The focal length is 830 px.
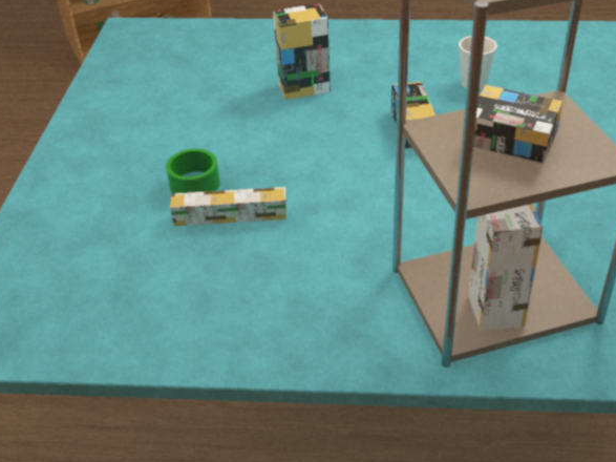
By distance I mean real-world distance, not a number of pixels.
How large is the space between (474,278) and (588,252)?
0.25m

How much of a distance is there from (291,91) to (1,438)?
1.05 m

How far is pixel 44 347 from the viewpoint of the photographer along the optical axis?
4.097 ft

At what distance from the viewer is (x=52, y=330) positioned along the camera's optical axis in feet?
4.18

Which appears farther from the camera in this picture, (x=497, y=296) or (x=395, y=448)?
(x=395, y=448)

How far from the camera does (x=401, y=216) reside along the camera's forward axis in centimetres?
125.0

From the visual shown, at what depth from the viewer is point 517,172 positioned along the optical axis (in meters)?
1.04

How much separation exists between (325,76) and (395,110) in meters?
0.18

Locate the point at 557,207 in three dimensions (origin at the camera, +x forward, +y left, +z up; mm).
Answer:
(1428, -436, 41)

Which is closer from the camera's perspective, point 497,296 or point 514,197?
point 514,197

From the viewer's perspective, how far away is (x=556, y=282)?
1275mm

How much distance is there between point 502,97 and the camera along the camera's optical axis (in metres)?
1.09

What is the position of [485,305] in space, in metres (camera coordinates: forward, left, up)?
(1.172, -0.252, -0.105)

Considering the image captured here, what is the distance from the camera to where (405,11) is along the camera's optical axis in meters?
1.02

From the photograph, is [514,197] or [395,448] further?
[395,448]

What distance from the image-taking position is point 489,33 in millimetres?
1890

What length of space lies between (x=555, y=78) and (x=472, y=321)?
0.74 meters

